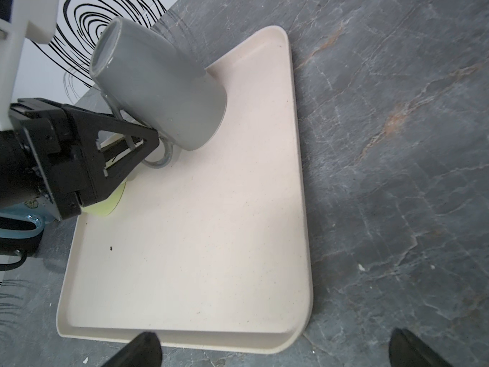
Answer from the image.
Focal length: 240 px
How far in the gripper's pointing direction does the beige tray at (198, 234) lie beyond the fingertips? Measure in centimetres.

13.5 cm

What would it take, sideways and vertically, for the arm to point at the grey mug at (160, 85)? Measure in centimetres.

Left: 10.4 cm, then up: 8.2 cm

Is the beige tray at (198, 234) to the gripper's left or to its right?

Left

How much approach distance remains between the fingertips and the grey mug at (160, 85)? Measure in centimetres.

17.4 cm

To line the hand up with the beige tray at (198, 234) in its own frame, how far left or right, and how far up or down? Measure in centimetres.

Left: 7.6 cm, then down: 4.0 cm

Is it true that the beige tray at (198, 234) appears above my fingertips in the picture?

Yes

